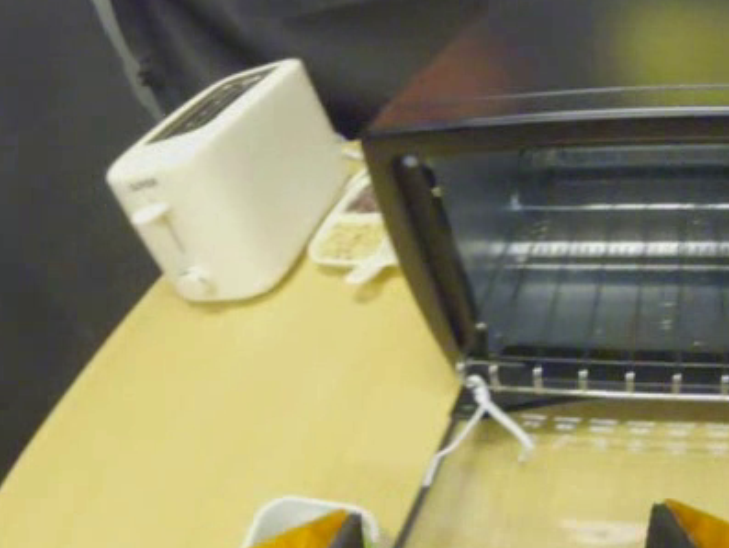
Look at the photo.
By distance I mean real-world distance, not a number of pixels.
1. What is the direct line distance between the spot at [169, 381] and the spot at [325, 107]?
466mm
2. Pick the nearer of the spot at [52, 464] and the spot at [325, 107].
the spot at [52, 464]
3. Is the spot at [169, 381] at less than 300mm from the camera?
no
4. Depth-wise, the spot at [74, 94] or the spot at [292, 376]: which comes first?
the spot at [292, 376]
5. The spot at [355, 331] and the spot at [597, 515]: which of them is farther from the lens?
the spot at [355, 331]
